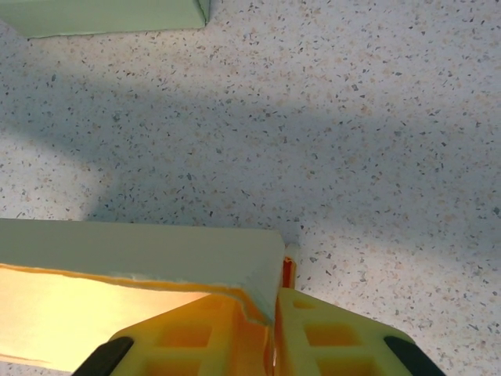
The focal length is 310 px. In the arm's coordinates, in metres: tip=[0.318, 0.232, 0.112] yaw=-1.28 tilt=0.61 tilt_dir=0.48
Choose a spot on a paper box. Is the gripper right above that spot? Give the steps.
Paper box: pixel (34, 17)
Going straight down, the gripper lands at: (256, 305)
Error right in the image ≈ -0.165 m
Error up in the image ≈ 0.175 m
Image right, in the arm's axes = (cos(yaw), sin(yaw)) = (cos(-1.28), sin(-1.28)) = (0.287, -0.958)
Image up, in the arm's axes = (-sin(yaw), cos(yaw)) = (0.958, 0.287)
Move = error right * image right + error up * image up = -0.165 * (0.287, -0.958) + 0.175 * (0.958, 0.287) = (0.120, 0.208) m
New position = tip + move = (0.318, 0.232) + (0.120, 0.208) = (0.438, 0.440) m
Distance to move = sqrt(0.120^2 + 0.208^2) = 0.240 m
Lined up (within 0.02 m)? 0.240 >= 0.02, so no
